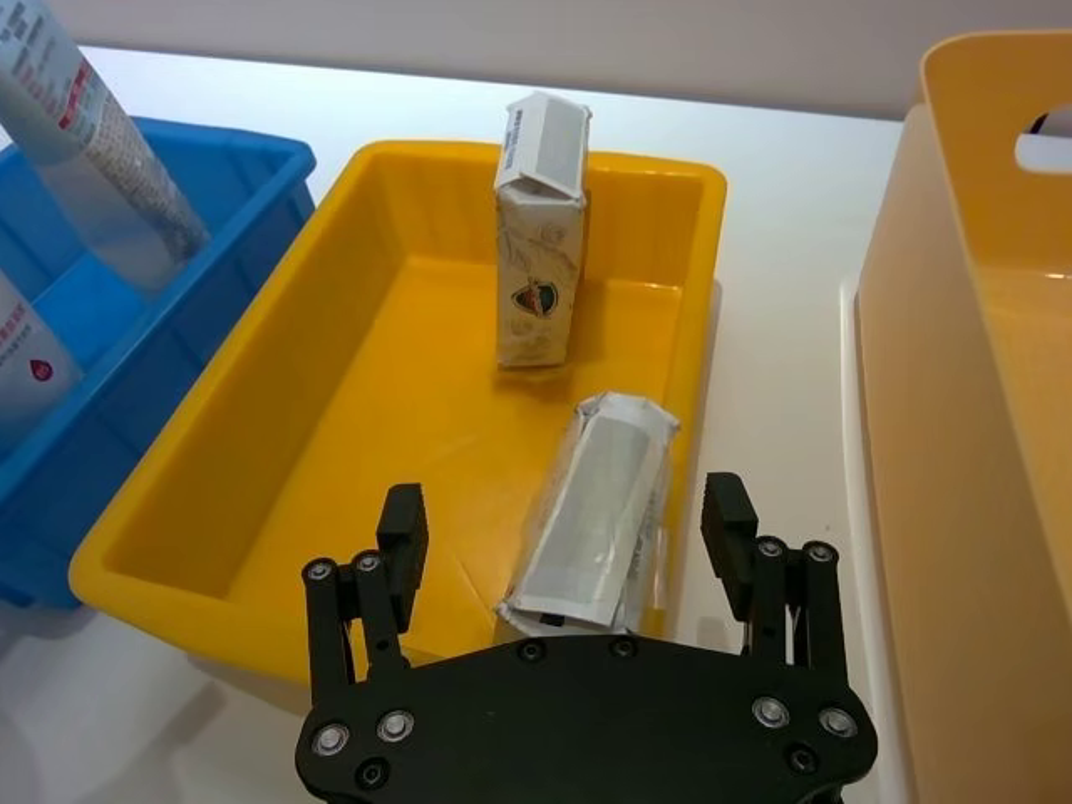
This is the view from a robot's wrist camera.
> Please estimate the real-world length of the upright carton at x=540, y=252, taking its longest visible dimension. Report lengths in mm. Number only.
118
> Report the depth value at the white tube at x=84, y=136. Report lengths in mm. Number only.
267
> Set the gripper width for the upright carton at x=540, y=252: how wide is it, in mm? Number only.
33
